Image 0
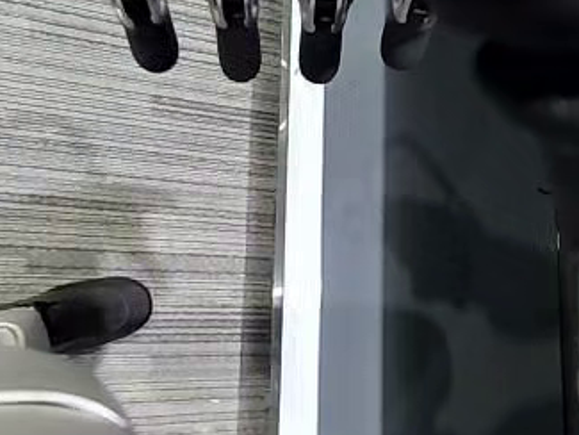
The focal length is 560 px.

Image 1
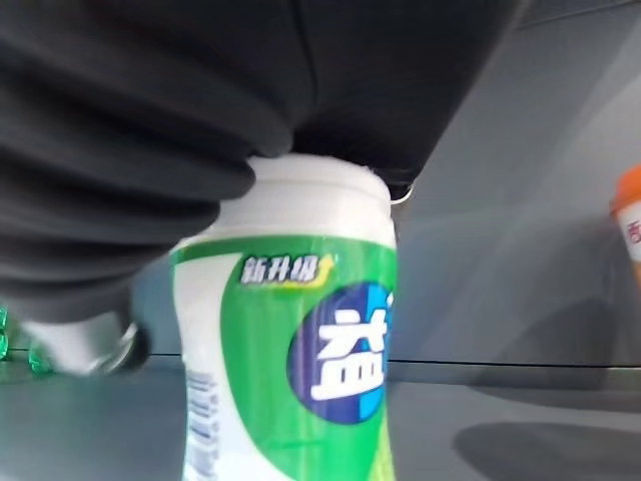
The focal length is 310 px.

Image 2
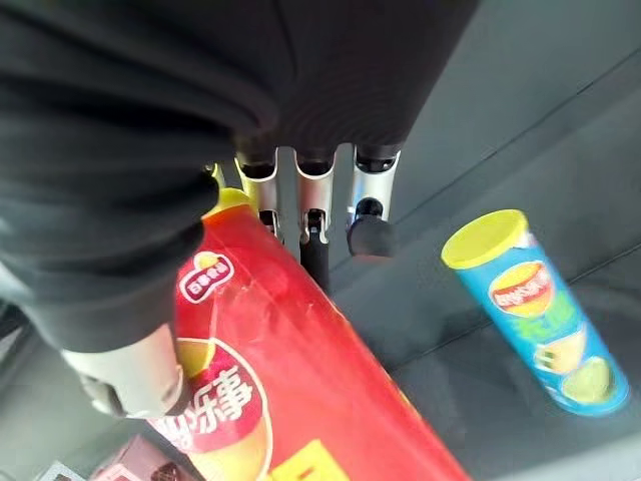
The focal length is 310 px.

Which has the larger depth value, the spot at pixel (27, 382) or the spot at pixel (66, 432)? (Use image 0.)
the spot at pixel (27, 382)

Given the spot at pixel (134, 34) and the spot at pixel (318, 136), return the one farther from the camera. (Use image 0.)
the spot at pixel (318, 136)

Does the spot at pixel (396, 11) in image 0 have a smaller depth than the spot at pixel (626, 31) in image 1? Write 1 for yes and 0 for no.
1

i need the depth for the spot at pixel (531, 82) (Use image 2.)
approximately 34.1 centimetres

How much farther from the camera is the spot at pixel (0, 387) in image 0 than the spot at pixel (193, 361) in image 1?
7.6 centimetres

